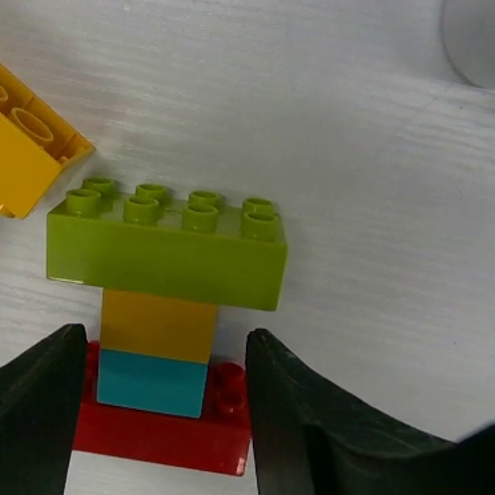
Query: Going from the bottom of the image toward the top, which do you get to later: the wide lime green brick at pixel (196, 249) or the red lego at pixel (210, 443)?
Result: the wide lime green brick
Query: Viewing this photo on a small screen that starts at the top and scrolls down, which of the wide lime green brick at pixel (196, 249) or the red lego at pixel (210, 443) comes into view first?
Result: the wide lime green brick
